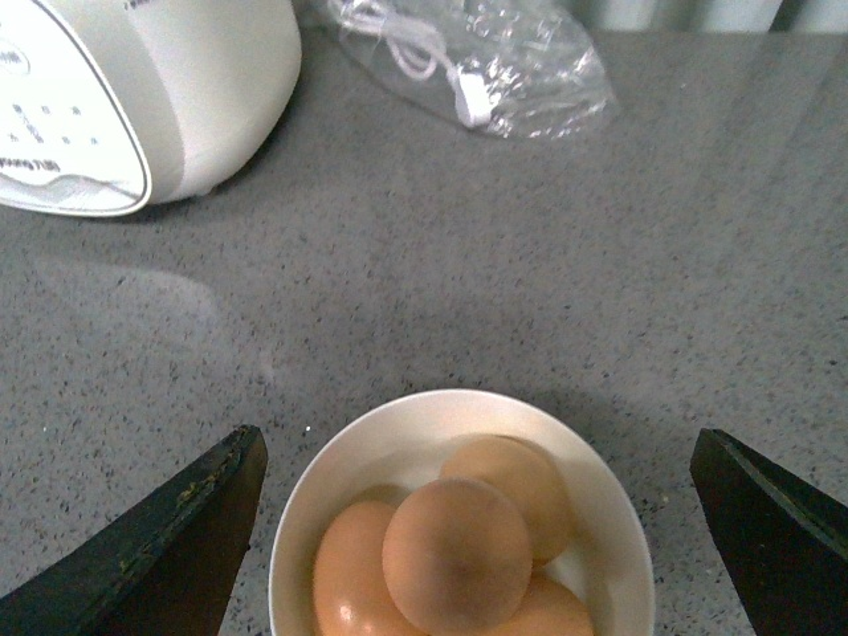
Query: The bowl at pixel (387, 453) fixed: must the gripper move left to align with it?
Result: Yes
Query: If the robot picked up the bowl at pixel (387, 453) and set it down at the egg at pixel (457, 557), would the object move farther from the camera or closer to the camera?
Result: Closer
